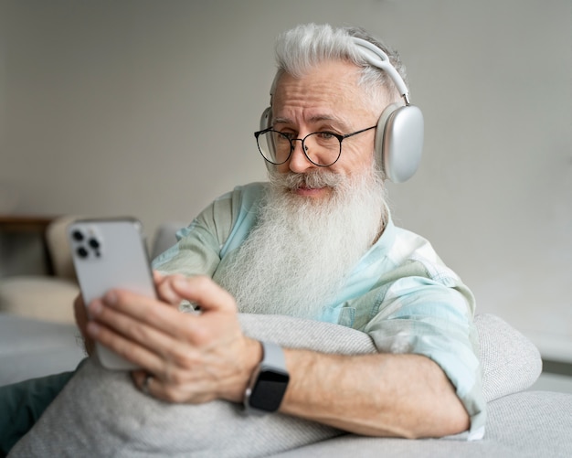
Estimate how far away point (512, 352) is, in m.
1.385
